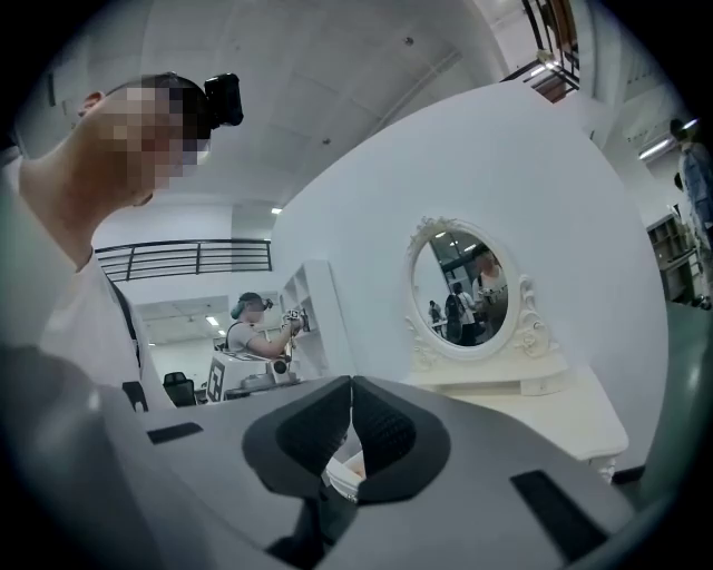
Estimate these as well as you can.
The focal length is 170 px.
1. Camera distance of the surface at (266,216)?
Roughly 401 centimeters.
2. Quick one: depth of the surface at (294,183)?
The depth is 388 centimeters.
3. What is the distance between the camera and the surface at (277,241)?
That's 303 centimeters.
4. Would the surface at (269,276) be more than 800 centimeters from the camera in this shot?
No
